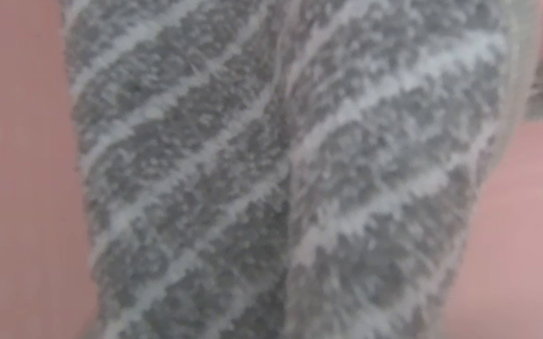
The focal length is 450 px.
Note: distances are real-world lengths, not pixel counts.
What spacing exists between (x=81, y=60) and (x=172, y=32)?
0.021 meters

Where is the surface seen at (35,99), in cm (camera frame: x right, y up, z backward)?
(-5.5, 1.6, -11.1)

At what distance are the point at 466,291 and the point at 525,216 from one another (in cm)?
2.1

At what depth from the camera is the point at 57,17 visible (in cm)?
10.8

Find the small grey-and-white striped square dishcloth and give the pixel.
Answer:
(282, 110)

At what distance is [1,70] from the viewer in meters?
0.111

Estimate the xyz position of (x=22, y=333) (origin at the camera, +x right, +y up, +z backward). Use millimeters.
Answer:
(-58, -36, -114)

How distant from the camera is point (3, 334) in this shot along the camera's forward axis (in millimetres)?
114

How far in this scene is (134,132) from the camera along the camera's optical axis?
95 mm

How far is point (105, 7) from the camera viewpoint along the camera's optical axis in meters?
0.097

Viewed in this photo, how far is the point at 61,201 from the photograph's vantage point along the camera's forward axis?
11.1 cm

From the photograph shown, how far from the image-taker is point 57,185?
111 millimetres

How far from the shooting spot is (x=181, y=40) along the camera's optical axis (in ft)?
0.308

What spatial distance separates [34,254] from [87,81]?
4.2 cm
